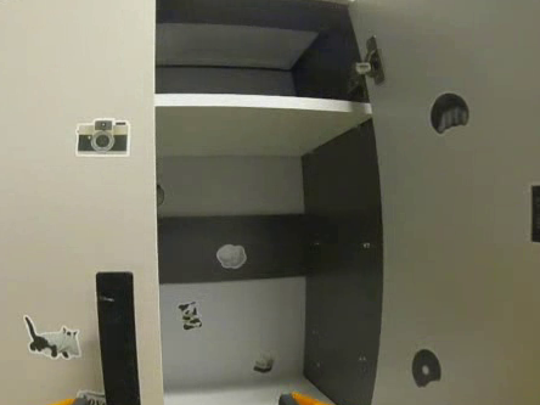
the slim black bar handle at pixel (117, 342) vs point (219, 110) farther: point (219, 110)
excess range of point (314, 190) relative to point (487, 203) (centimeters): 40
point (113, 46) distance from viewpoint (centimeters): 34
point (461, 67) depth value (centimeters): 26
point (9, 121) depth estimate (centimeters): 30
